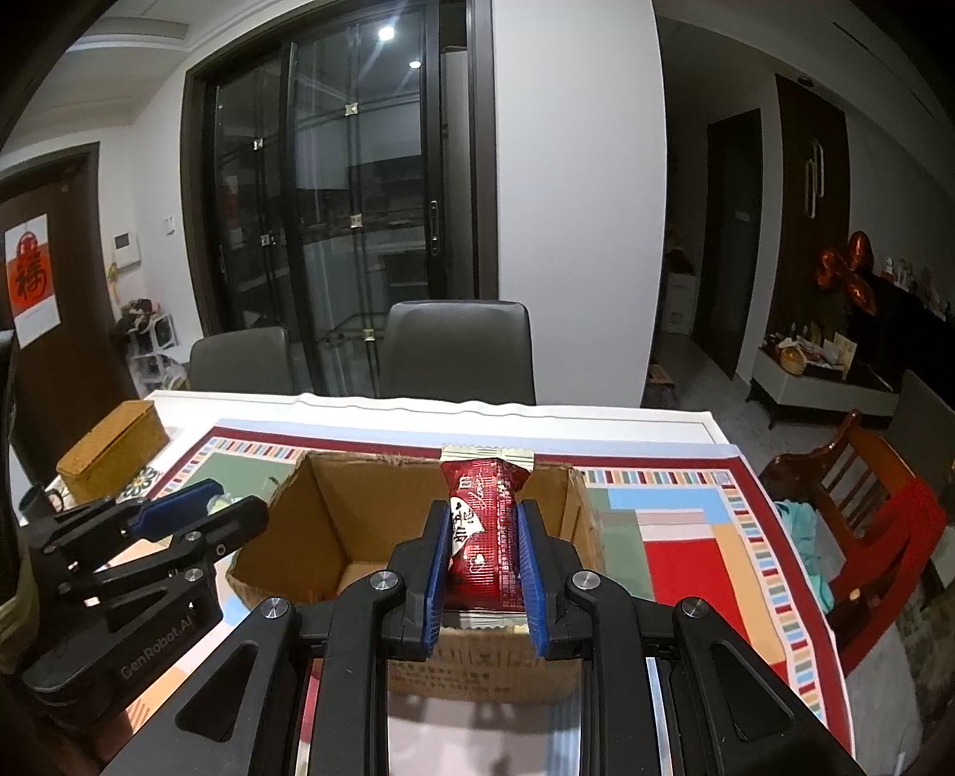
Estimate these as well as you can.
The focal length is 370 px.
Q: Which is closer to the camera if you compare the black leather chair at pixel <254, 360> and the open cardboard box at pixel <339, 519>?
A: the open cardboard box
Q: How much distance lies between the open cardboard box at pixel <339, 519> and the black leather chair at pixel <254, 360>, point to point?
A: approximately 66.8 centimeters
